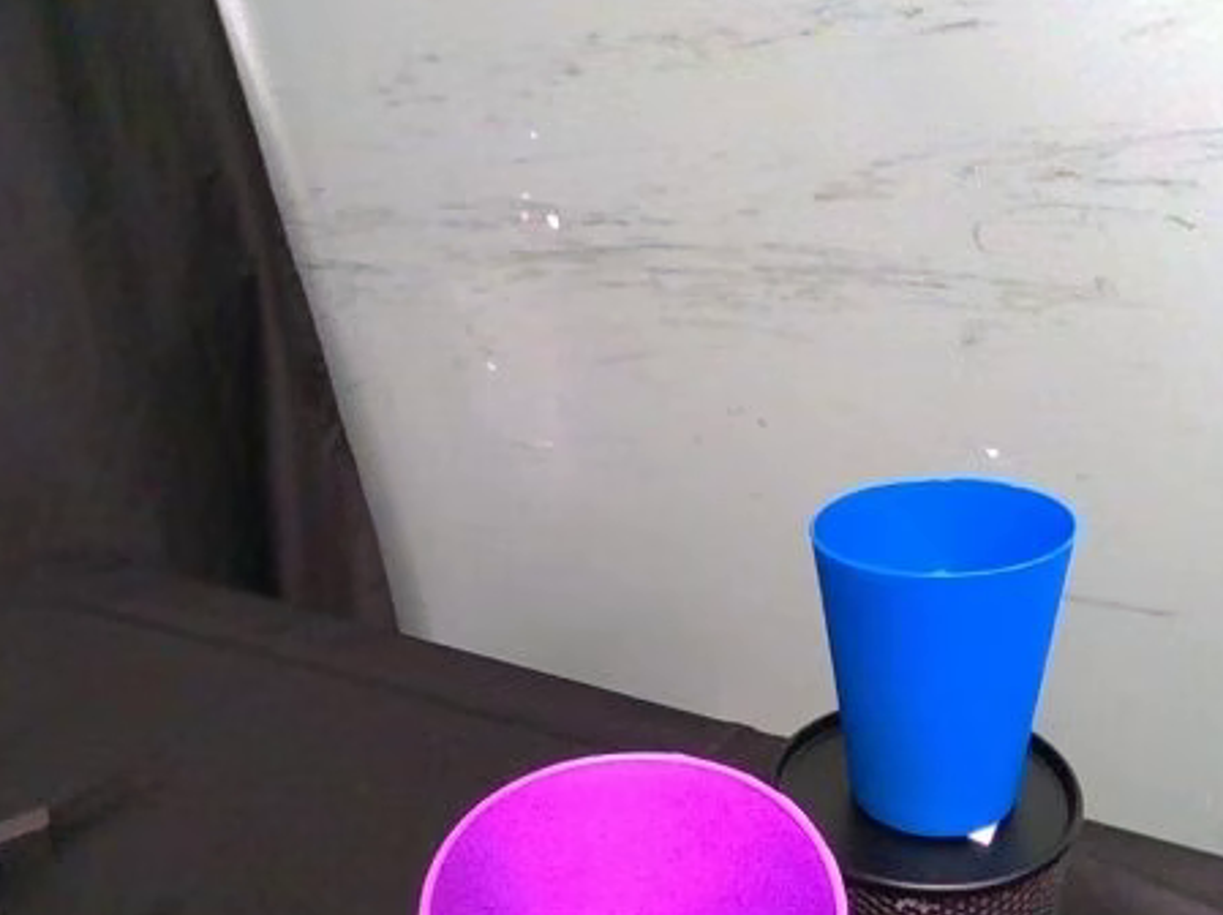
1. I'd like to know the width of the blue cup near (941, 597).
I'd say 5.0 centimeters.
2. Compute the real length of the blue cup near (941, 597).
Roughly 9.5 centimeters at its longest.
